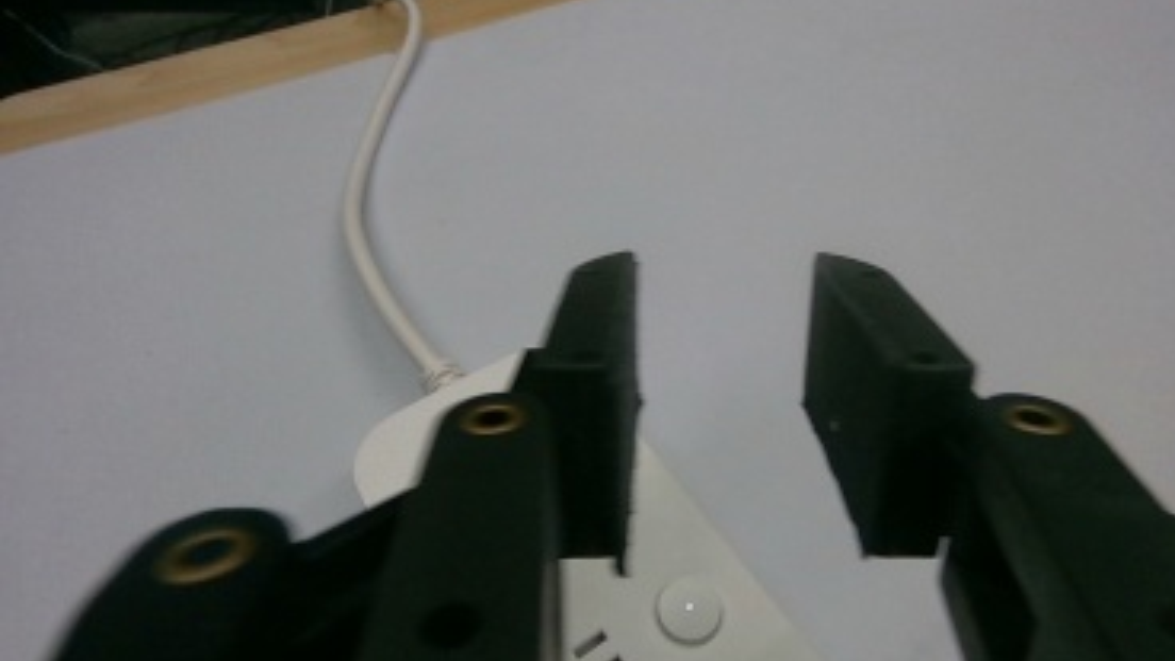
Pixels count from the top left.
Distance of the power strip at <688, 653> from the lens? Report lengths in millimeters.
151 millimetres
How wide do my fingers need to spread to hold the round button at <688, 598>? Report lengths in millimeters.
14 millimetres
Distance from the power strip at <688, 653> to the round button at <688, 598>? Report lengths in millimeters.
12 millimetres
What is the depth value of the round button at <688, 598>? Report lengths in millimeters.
158 millimetres
